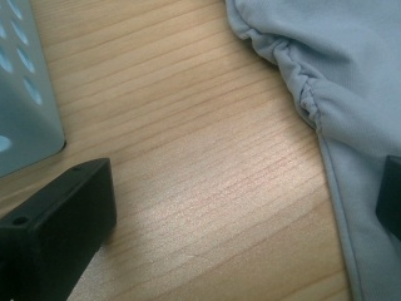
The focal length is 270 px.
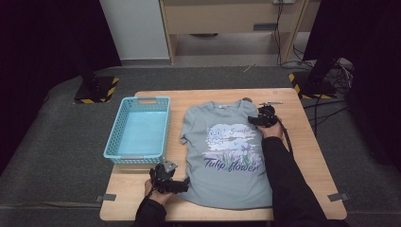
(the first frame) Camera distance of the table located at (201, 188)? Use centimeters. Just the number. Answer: 10.4
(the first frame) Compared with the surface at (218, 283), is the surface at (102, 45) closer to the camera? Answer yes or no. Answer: no
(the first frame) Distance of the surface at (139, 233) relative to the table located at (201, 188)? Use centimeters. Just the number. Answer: 2.7
